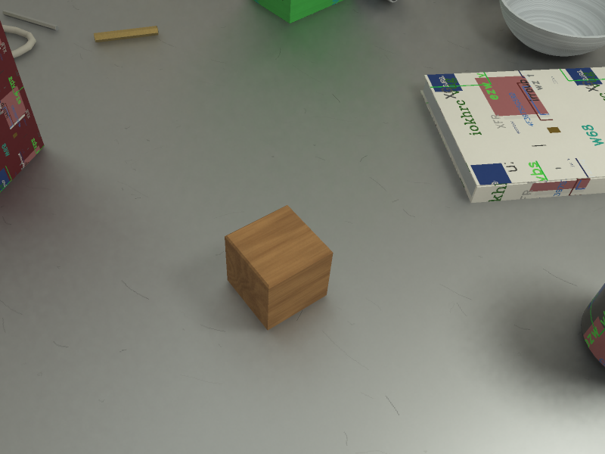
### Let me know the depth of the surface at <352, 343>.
0.365 m

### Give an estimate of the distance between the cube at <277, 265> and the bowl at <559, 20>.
0.461 m

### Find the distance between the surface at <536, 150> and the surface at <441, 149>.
0.072 m

